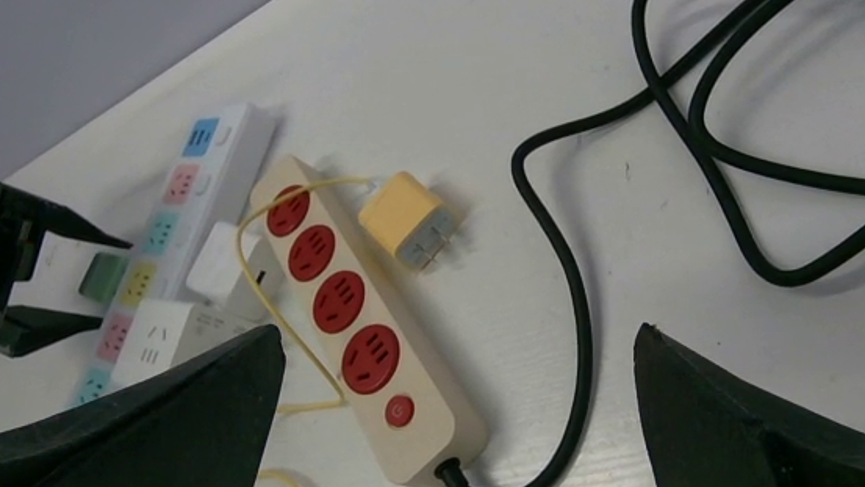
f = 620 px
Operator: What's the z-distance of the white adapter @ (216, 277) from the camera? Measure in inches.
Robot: Approx. 16.1 inches.
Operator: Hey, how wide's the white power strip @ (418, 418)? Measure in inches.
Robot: Approx. 2.0 inches.
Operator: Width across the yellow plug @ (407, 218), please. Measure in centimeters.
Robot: Approx. 4.9 centimeters.
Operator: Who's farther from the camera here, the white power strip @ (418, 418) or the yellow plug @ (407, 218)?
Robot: The yellow plug.
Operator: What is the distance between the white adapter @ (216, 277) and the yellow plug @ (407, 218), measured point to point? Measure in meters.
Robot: Approx. 0.154 meters.
